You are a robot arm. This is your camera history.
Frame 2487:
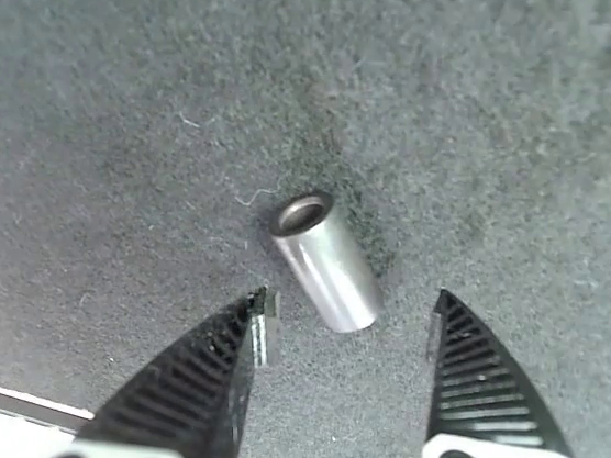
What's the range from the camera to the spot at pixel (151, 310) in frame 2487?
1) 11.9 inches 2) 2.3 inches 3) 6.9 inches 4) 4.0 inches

3

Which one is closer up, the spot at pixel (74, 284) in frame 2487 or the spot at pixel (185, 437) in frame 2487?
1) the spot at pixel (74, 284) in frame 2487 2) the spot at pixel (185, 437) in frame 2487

2

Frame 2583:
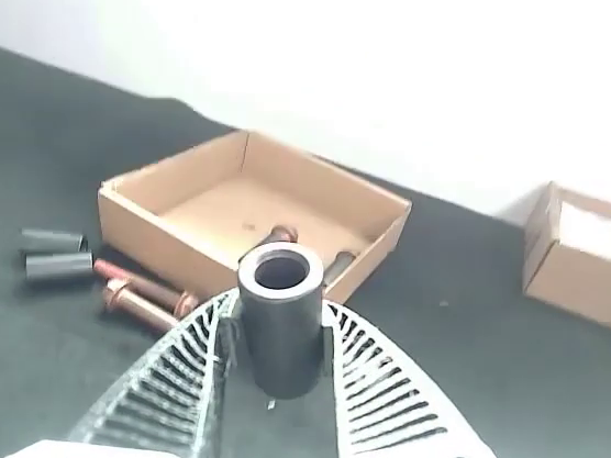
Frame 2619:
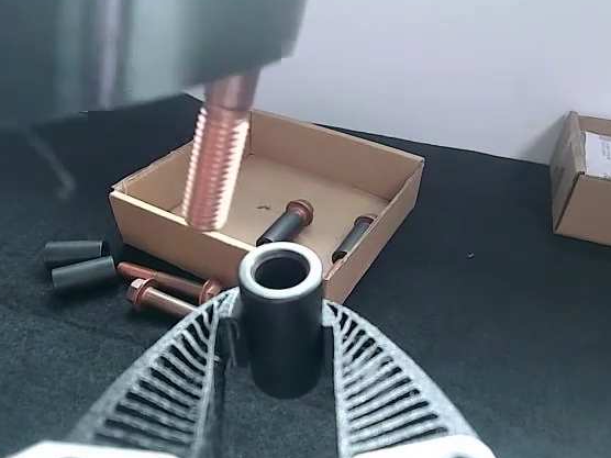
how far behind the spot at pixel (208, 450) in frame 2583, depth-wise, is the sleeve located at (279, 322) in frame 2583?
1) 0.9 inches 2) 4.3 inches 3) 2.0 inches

1

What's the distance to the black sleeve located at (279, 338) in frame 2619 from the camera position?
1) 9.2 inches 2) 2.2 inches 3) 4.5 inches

3

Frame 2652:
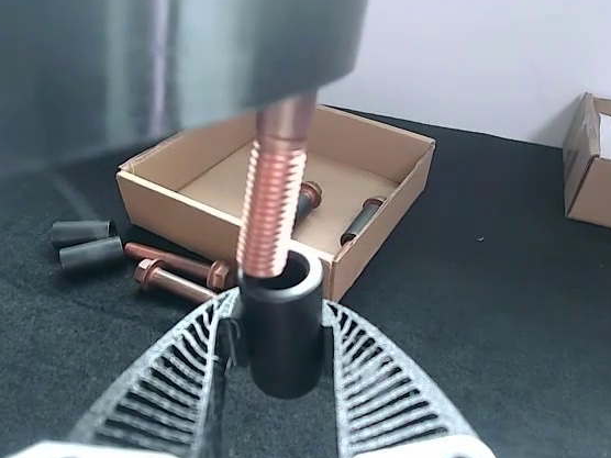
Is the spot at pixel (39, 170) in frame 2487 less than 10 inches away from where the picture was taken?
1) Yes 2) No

1

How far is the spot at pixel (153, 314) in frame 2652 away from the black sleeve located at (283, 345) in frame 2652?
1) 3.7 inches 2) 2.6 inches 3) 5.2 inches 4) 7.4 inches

4

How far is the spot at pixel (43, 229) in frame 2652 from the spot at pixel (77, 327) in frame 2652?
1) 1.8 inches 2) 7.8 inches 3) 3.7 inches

3

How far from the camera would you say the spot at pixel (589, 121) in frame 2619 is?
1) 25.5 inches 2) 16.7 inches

2

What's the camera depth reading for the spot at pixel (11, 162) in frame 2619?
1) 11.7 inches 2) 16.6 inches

2

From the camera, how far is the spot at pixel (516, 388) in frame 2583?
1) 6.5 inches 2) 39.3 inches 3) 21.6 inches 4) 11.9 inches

4

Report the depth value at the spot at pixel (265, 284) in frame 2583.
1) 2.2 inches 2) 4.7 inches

2

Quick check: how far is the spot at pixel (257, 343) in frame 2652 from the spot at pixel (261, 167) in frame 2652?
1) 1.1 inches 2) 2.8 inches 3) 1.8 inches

3

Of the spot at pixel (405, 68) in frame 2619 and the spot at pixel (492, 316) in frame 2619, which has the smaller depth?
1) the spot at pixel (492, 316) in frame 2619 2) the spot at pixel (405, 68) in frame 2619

1

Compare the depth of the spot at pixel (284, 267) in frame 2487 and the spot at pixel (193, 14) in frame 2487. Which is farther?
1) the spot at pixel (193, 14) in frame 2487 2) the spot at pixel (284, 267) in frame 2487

2

